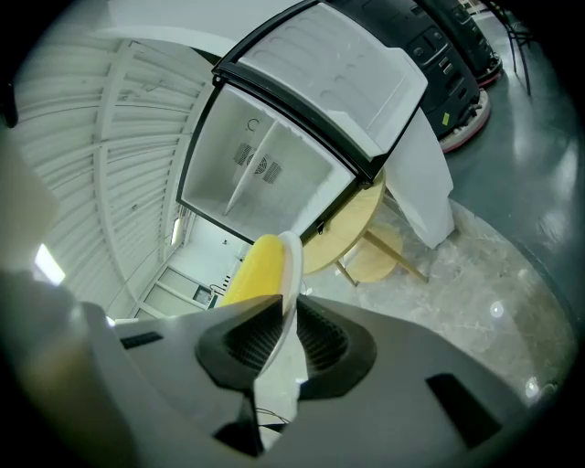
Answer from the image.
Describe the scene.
A gripper holds a thin, white, curved item, with something yellow right beside it. Beyond it, an open box-like appliance with a white interior and dark edges is near a round wooden table. The room has a white ribbed ceiling with bright lights and a grey floor.
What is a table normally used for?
Holding things at a handy height
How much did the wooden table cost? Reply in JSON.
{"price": null, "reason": "The photo doesn't show what the table cost."}
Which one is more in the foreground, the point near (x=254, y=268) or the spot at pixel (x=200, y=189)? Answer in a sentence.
The point near (x=254, y=268) is closest.
